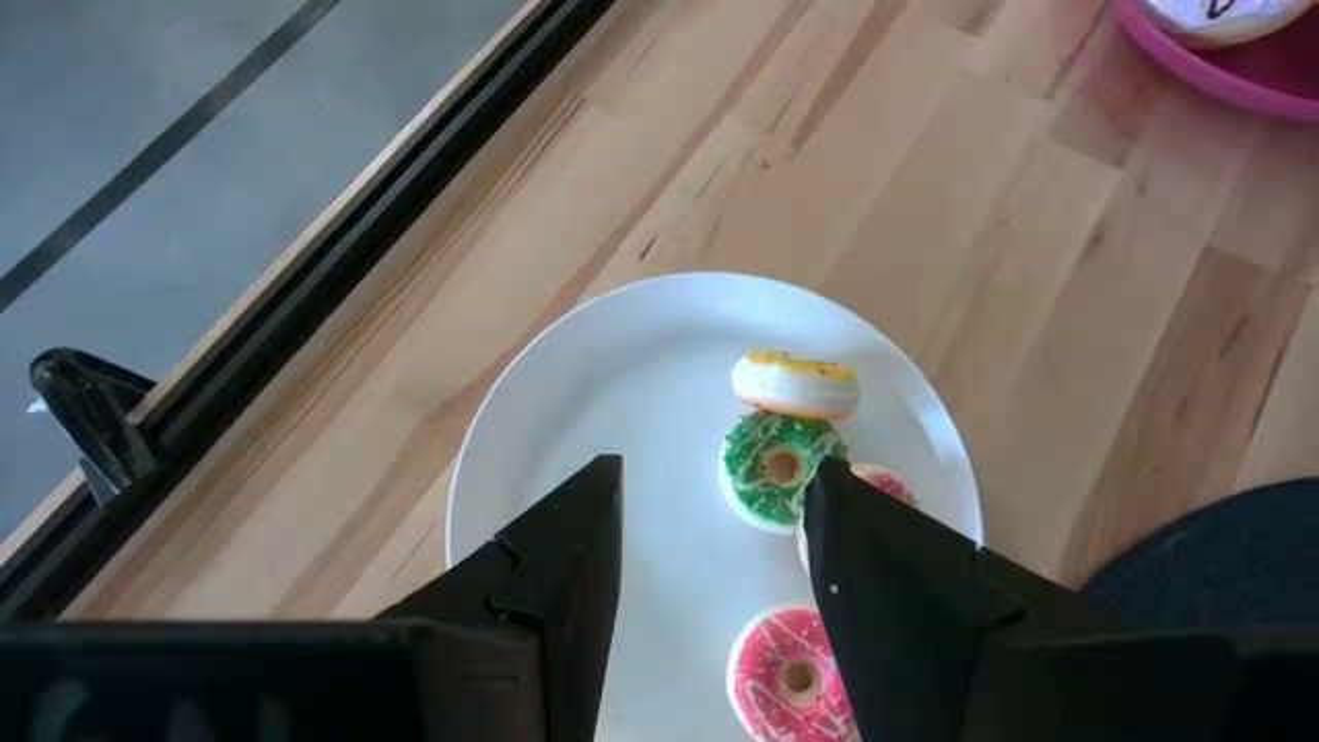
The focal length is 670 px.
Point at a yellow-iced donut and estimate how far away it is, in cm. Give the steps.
Pixel: (798, 388)
Edges: (731, 373), (857, 397)
Apparent size = √((857 - 731)² + (397 - 373)²) = 128 px
True size ≈ 5.0 cm
Distance = focal length × true size / apparent size = 670 × 5.0 / 128 = 26.2 cm
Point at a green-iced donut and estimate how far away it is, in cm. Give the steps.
Pixel: (775, 444)
Edges: (737, 514), (806, 419)
Apparent size = √((806 - 737)² + (514 - 419)²) = 117 px
True size ≈ 4.7 cm
Distance = focal length × true size / apparent size = 670 × 4.7 / 117 = 26.9 cm
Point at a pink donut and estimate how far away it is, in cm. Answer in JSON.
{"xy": [786, 681], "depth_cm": 23.6}
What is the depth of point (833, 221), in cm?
32.0
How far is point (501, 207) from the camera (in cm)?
33.9
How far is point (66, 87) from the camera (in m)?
1.740
